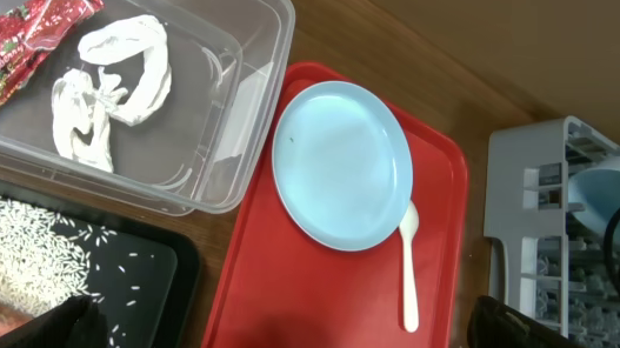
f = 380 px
From the viewpoint of this photo, pixel (410,14) is 51 cm away.
The camera is separated from pixel (478,160) by 56 cm.
Pixel (445,273) and pixel (295,136) differ in depth, and the closer of them is pixel (295,136).
From the lens, pixel (581,207) is about 48 cm away.
The camera's distance to pixel (581,196) comes out to 49 cm.
The camera sees pixel (499,194) at a depth of 55 cm.
A string stretched from pixel (499,194) to pixel (581,207) would measure 9 cm.
